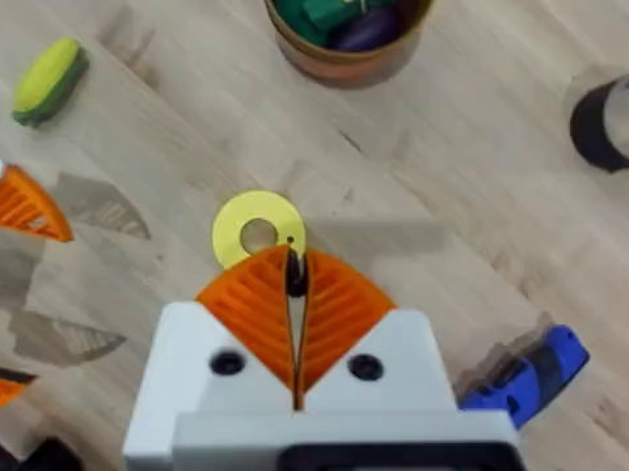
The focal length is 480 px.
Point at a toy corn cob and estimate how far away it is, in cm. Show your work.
Position in the image: (47, 84)
Edge pixels: (20, 122), (79, 44)
Apparent size = √((79 - 20)² + (122 - 44)²) = 98 px
Physical size ≈ 9.1 cm
Distance from the camera = focal length · physical size / apparent size = 480 · 9.1 / 98 = 44.6 cm
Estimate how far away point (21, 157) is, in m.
0.456
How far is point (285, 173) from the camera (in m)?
0.467
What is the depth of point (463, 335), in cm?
48.2
